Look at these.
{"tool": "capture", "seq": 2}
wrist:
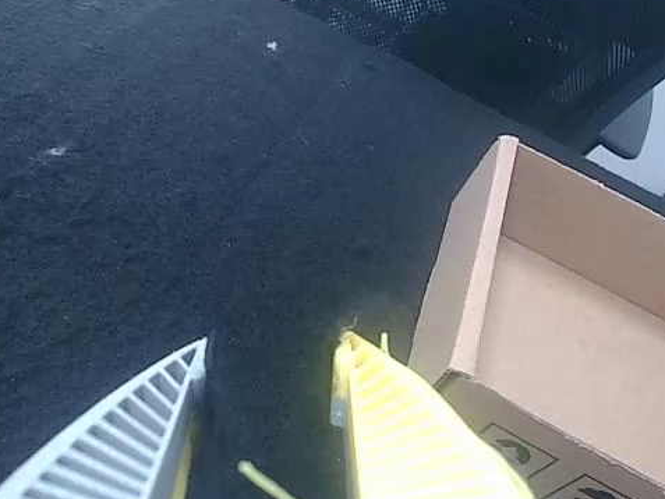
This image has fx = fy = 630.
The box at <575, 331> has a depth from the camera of twenty-nine centimetres.
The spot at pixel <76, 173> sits twenty-four centimetres from the camera.
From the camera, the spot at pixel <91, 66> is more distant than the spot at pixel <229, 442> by eight centimetres.
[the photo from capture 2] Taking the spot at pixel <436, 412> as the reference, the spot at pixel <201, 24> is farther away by twenty-two centimetres.
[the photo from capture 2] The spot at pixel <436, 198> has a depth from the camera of thirty-one centimetres.
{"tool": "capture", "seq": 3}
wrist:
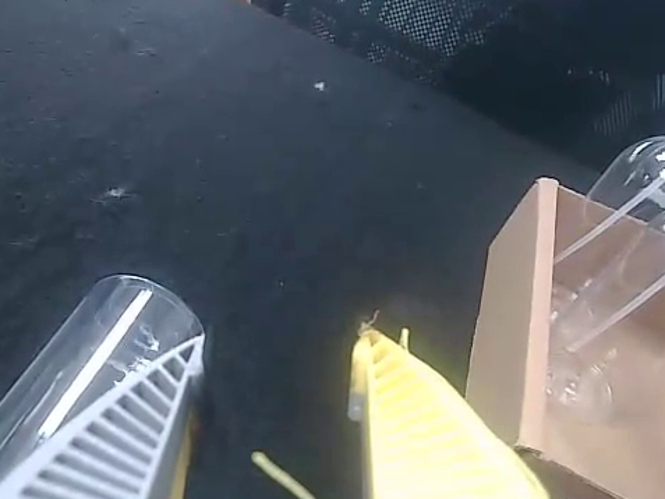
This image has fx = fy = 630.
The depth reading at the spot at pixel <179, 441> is ten centimetres.
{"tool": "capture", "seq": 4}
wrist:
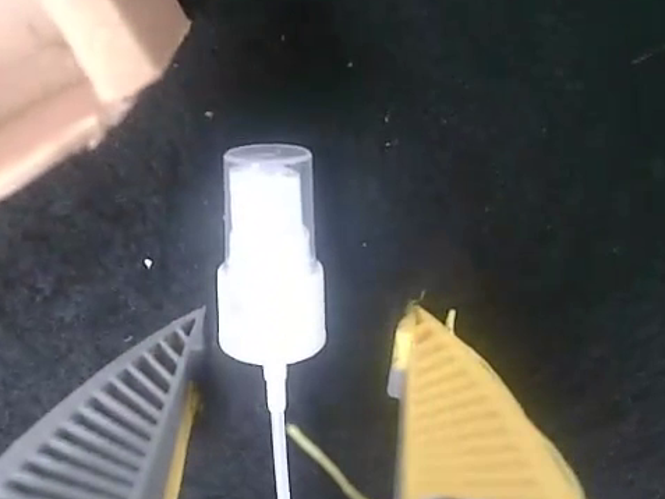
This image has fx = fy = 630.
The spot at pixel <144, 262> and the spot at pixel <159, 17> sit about seven centimetres from each other.
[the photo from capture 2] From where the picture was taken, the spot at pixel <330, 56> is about thirty-six centimetres away.
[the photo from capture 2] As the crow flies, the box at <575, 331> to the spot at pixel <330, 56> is nineteen centimetres.
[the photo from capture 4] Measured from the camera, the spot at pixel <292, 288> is eleven centimetres away.
